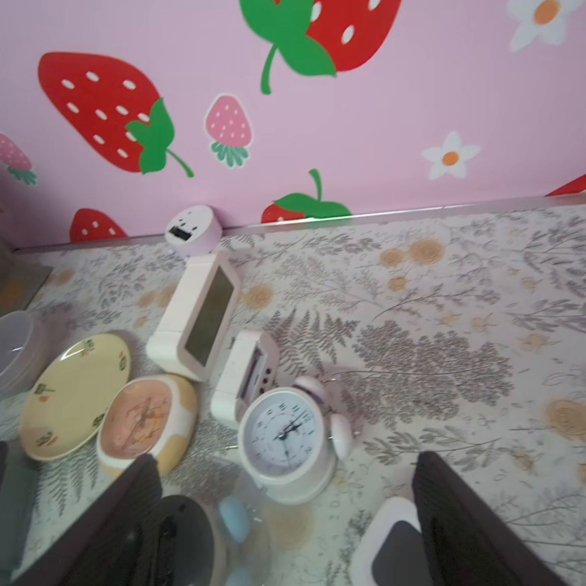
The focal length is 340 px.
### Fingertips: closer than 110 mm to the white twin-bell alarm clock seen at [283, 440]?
No

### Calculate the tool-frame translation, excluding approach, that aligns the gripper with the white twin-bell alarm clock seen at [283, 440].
Left by 5 mm, then down by 154 mm

